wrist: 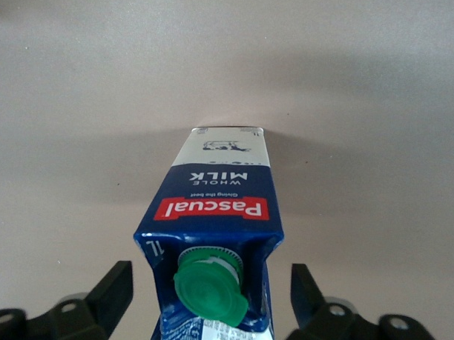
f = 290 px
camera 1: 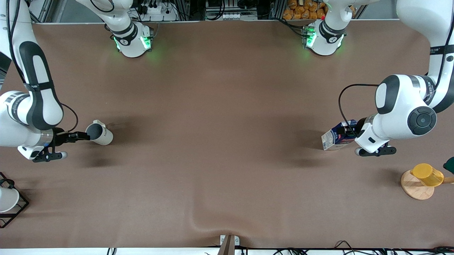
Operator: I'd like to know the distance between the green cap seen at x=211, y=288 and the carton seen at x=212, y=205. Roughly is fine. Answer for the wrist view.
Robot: Roughly 41 mm in a straight line.
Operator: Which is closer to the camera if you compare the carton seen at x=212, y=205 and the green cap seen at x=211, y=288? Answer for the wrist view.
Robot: The green cap is nearer.
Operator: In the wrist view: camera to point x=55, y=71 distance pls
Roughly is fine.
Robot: The camera is 286 mm from point x=55, y=71.
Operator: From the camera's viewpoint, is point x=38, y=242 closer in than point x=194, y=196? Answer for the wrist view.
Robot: Nope.
